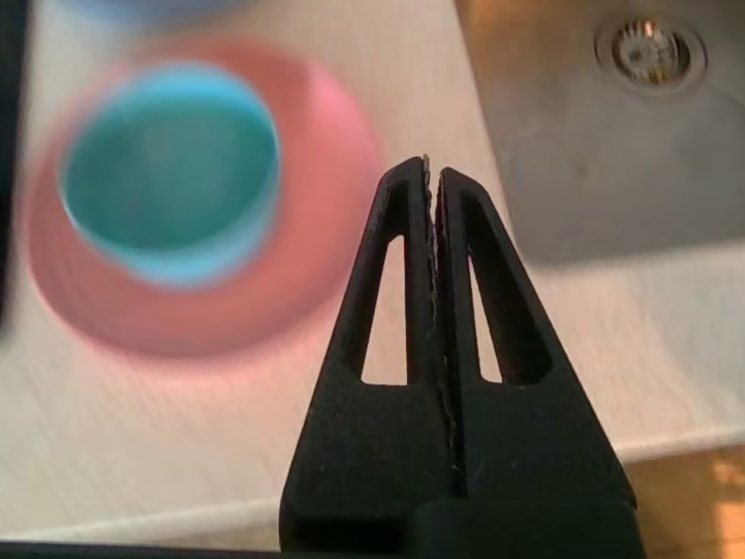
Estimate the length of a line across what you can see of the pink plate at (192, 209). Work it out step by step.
Real size ≈ 18.4 cm
Edge pixels: (147, 354), (246, 41)
Apparent size = √((246 - 147)² + (354 - 41)²) = 328 px
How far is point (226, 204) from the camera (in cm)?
36.4
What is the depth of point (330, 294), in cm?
33.9
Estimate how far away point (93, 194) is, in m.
0.344
